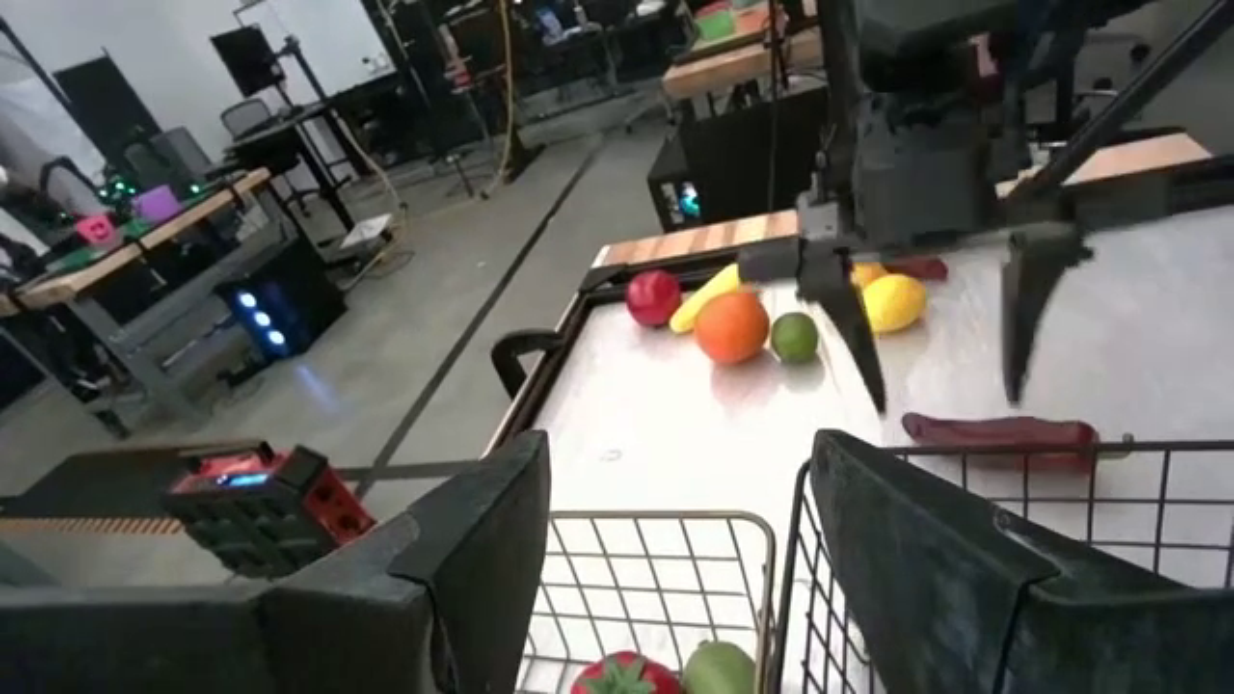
1. What gripper opening do I need for the orange fruit @ (729, 328)? Tell me briefly.
The orange fruit @ (729, 328) measures 74 millimeters across.
2. how far away is the orange fruit @ (729, 328) from the yellow lemon @ (893, 297)
Tell me briefly.
The real-world distance between the yellow lemon @ (893, 297) and the orange fruit @ (729, 328) is approximately 158 millimeters.
